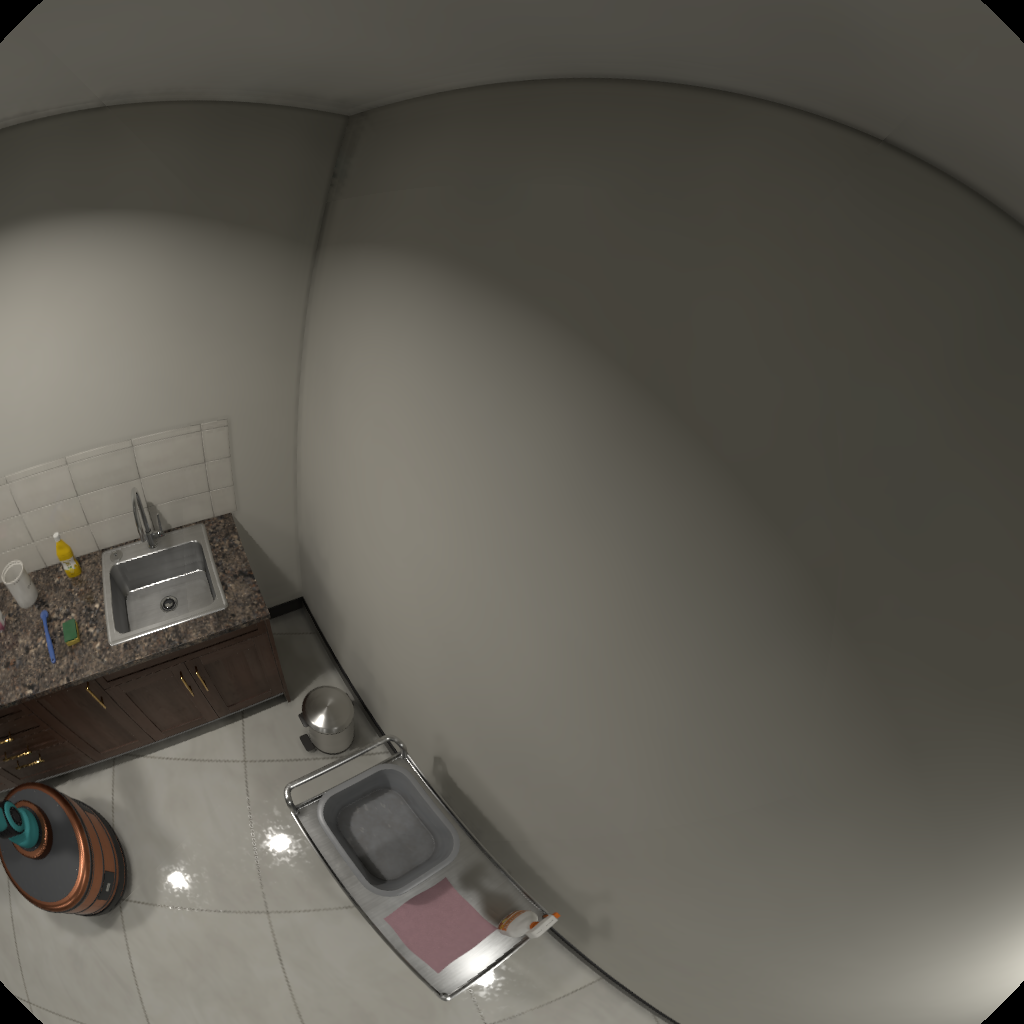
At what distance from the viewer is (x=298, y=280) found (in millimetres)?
1240

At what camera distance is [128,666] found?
96.6 centimetres

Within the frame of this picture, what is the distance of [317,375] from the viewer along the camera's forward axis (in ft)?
4.473

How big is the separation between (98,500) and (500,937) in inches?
83.18

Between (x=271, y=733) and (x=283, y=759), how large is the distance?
0.524 feet

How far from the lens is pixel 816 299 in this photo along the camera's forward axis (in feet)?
1.111

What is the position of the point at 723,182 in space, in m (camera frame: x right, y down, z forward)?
(0.263, -0.410, 0.360)

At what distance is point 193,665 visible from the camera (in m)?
1.258

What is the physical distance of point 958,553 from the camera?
0.273 metres

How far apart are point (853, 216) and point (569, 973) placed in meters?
2.725

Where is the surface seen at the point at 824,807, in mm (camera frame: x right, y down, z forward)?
(504, 477, 419)

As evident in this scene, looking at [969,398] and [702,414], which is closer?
[969,398]

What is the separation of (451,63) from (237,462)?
1.651 meters

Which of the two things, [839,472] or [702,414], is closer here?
[839,472]

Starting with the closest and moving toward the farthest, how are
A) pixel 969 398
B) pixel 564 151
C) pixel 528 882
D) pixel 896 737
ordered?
pixel 969 398
pixel 896 737
pixel 564 151
pixel 528 882

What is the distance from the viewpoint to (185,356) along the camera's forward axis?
43.53 inches

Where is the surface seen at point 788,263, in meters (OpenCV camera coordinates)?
(0.317, -0.285, 0.347)

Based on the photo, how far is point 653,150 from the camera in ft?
1.316

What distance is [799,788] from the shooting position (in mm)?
454

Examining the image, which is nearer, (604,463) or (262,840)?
(604,463)

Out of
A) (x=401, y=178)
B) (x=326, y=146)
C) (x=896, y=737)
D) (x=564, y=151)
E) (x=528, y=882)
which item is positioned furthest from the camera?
(x=528, y=882)

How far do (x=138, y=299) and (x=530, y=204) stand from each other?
1.295 m

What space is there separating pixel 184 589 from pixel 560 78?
212.3 centimetres
